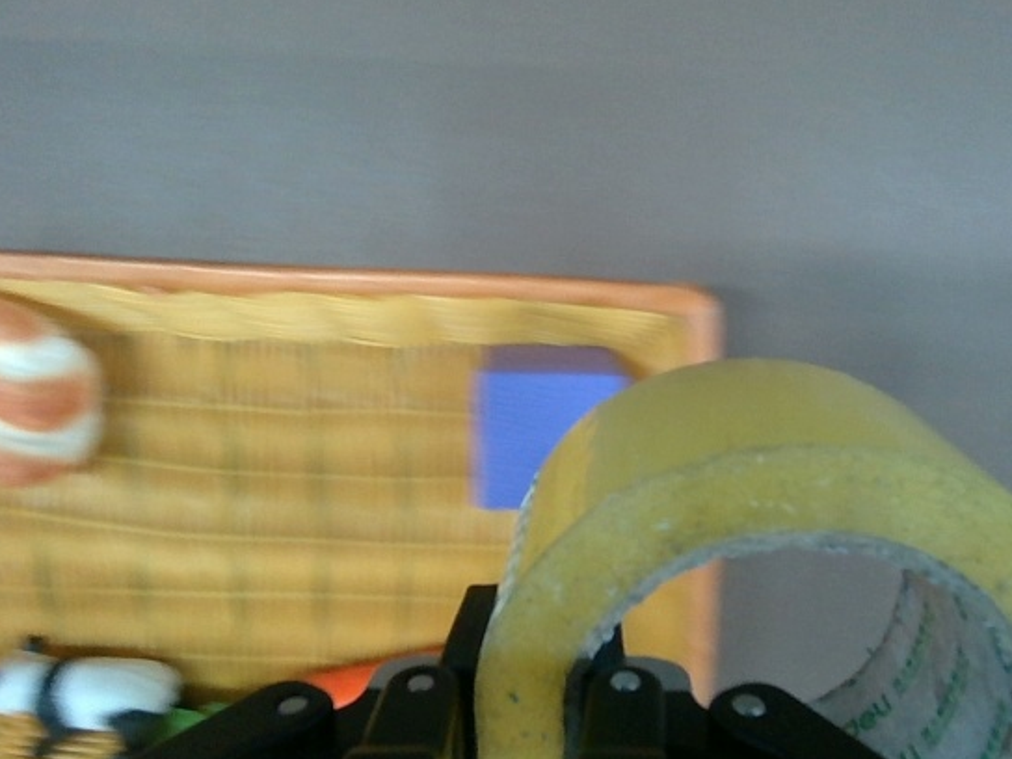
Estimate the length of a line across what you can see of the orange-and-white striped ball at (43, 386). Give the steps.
Real span ≈ 7.3 cm
Edge pixels: (43, 319), (43, 479)
Apparent span = 479 − 319 = 160 px
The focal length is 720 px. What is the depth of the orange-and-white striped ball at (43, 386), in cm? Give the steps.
Depth = focal length × real span / apparent span = 720 × 7.3 / 160 = 32.9 cm
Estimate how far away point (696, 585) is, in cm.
31.4
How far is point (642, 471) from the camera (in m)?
0.115
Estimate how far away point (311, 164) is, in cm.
33.8
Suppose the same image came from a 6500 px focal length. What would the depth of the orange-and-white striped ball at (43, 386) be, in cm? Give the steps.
Depth = focal length × real span / apparent span = 6500 × 7.3 / 160 = 296.6 cm
